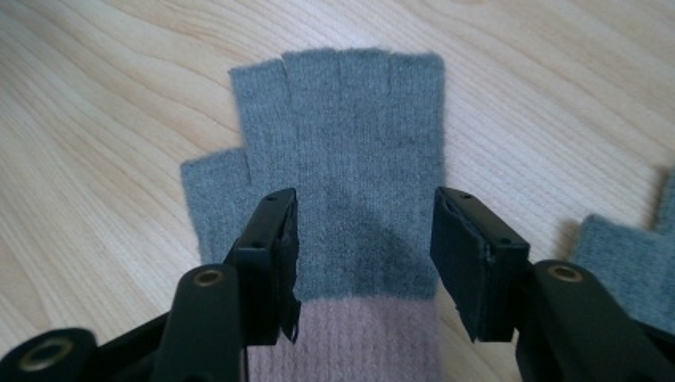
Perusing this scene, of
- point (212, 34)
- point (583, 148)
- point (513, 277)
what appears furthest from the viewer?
point (212, 34)

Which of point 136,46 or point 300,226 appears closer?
point 300,226

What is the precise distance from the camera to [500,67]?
150mm

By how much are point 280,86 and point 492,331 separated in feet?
0.417

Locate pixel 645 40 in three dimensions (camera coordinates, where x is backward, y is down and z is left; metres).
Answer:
(-0.146, -0.064, -0.131)

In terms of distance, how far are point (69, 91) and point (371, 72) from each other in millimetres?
145

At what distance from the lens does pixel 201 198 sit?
0.485 ft

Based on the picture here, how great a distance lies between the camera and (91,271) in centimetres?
14.8

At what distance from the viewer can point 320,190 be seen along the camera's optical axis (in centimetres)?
14.6

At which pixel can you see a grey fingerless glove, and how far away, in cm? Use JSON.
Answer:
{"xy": [343, 152], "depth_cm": 14.8}

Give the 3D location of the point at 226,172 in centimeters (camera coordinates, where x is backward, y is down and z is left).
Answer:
(-14.9, -0.8, 4.8)

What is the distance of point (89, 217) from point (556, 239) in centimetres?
19.6

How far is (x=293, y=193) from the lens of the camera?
9.9 centimetres

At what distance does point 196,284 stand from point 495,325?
61 mm

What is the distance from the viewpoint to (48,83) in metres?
0.168

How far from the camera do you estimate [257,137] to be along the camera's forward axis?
0.152 metres

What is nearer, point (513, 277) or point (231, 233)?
point (513, 277)

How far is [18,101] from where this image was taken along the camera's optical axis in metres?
0.167
